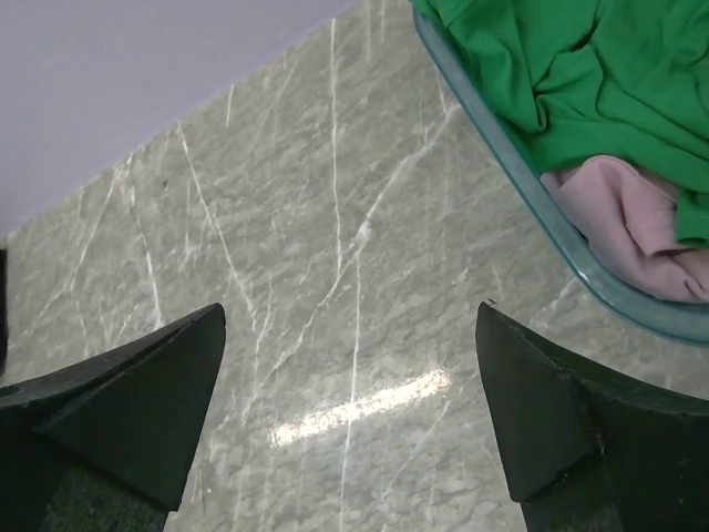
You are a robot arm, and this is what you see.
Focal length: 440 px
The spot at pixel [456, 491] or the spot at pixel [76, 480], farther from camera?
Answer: I'd go with the spot at pixel [456, 491].
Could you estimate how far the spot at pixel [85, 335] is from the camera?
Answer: 21 inches.
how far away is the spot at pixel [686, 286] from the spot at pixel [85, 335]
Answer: Roughly 24 inches in a straight line.
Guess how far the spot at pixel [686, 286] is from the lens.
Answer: 10 inches.
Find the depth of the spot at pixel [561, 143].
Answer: The camera is 12 inches from the spot at pixel [561, 143].
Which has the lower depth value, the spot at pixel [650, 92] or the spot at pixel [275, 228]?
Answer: Looks like the spot at pixel [650, 92].
